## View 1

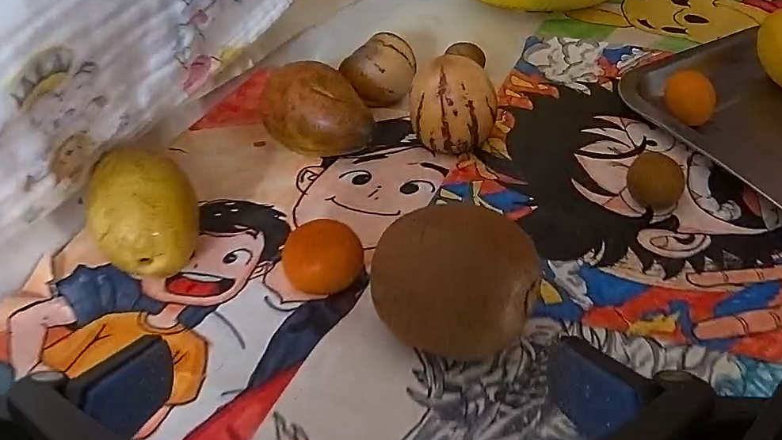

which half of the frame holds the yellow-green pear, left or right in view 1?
left

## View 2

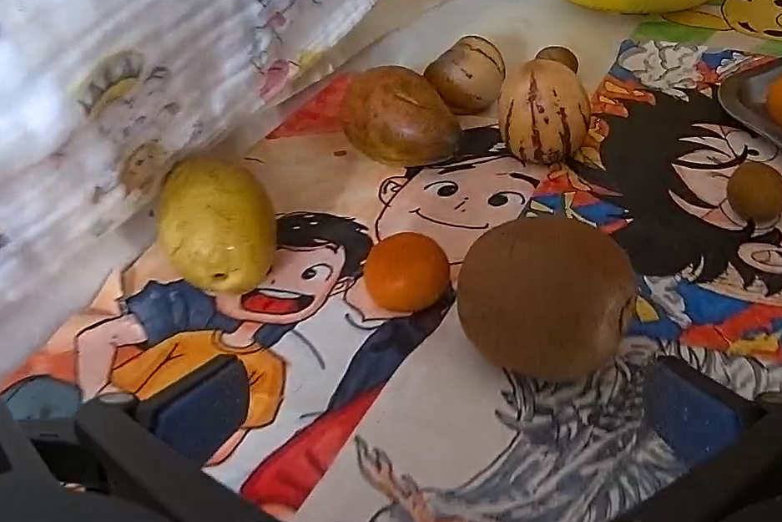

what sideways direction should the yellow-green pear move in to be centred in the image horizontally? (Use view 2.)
right

